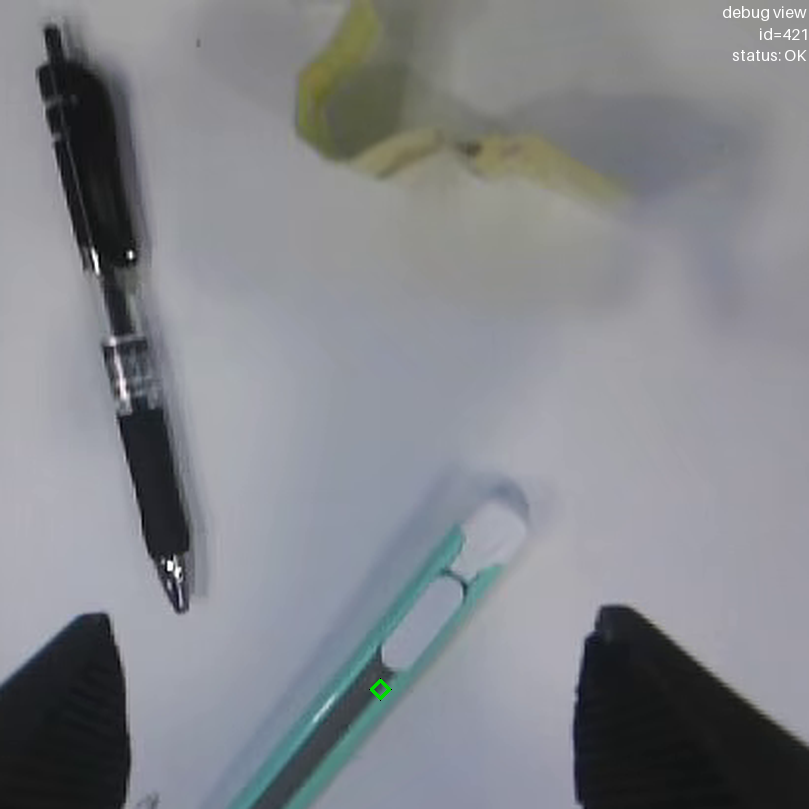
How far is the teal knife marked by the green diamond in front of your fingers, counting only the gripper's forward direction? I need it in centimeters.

10.0

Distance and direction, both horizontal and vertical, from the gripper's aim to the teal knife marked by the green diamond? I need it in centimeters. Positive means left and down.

-1.1, +9.0

